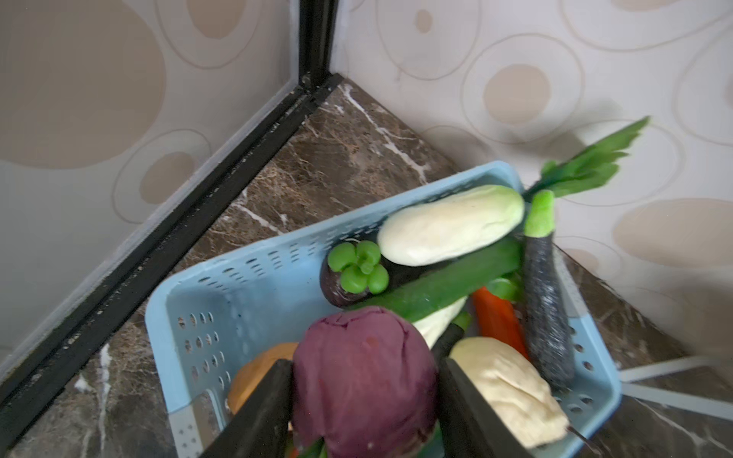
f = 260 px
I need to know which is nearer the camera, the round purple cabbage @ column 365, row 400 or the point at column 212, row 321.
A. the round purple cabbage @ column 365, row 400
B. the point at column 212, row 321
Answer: A
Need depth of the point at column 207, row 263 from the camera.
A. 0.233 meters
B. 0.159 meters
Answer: B
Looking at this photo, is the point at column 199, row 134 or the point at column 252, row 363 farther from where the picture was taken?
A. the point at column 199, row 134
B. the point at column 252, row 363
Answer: A
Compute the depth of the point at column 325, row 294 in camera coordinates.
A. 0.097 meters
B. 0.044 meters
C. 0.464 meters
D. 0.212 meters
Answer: D
